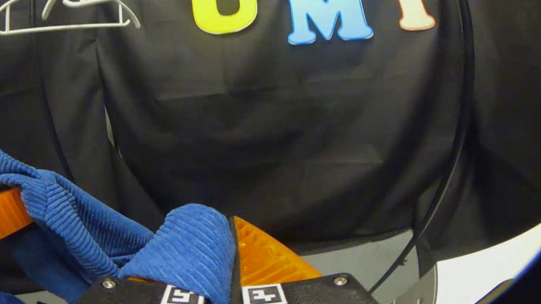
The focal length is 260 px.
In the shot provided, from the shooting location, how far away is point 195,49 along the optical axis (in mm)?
852

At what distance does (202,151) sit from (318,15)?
30.33 inches

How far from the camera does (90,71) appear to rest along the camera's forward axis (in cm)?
82.9

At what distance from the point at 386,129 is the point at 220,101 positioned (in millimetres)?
672

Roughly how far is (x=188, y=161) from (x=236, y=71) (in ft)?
1.573

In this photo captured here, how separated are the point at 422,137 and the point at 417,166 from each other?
141 mm

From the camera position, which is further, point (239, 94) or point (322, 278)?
point (239, 94)

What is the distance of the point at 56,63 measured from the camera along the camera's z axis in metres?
0.652

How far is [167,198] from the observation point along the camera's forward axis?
1.119 meters

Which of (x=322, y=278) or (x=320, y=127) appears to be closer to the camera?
(x=322, y=278)

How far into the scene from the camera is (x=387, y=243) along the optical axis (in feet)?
3.559

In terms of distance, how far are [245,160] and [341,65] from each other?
1.840 feet

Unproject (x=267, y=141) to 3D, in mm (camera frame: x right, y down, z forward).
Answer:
(-11, -45, 969)

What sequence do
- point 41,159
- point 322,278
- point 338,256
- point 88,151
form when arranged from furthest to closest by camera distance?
1. point 338,256
2. point 88,151
3. point 41,159
4. point 322,278

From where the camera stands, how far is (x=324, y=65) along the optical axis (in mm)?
851

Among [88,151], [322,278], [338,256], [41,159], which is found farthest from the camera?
[338,256]

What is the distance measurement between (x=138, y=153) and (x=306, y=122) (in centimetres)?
76.6

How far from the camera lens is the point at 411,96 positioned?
0.849m

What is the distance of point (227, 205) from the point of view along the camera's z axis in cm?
108.3

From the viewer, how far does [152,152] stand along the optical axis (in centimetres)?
103.1

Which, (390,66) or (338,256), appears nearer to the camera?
(390,66)

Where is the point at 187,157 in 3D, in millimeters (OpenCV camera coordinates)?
(-351, 36, 1023)

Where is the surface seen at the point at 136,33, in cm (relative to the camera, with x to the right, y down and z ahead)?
(-56.3, -56.2, 83.2)
